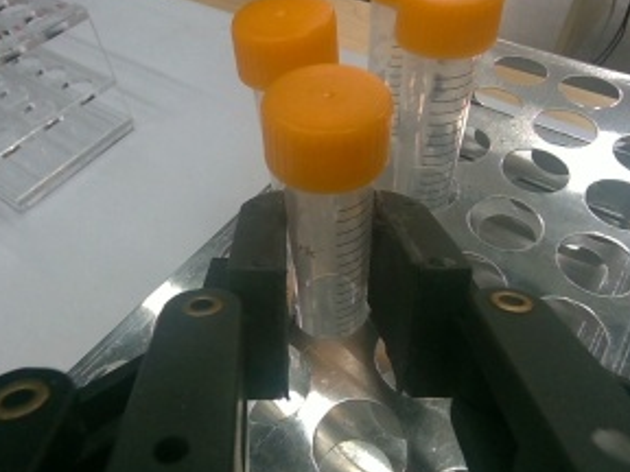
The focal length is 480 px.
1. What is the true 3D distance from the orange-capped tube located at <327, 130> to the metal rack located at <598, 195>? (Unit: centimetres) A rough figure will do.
10 centimetres
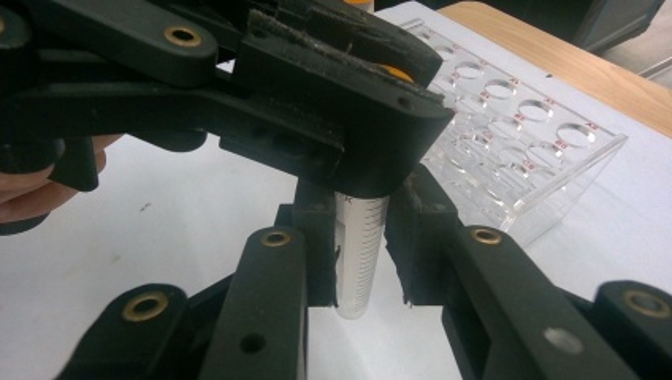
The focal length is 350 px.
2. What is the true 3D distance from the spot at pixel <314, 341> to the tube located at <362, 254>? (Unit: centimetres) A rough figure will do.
9 centimetres
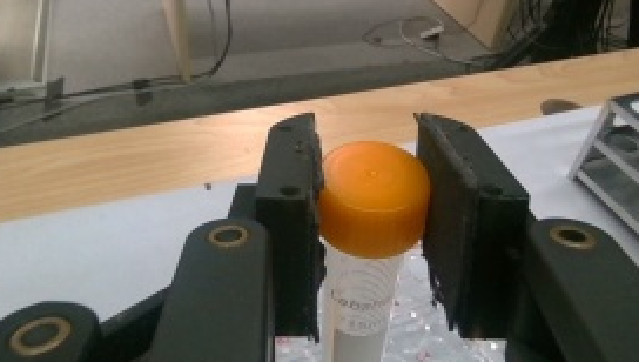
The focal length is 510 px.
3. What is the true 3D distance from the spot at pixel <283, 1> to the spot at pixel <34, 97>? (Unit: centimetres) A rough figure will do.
106 centimetres
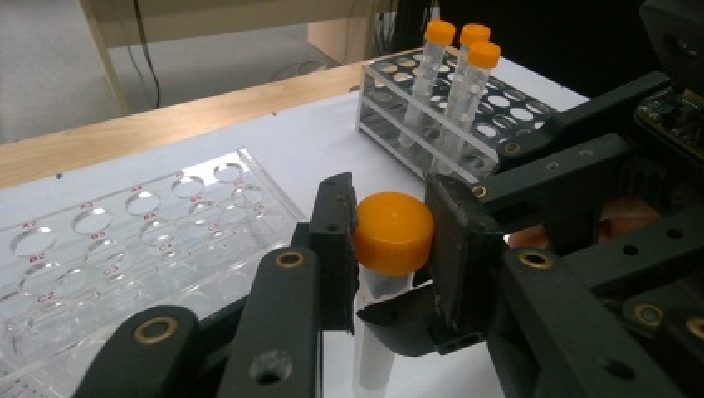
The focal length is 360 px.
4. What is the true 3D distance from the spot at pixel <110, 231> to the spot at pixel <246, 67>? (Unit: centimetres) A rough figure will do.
198 centimetres
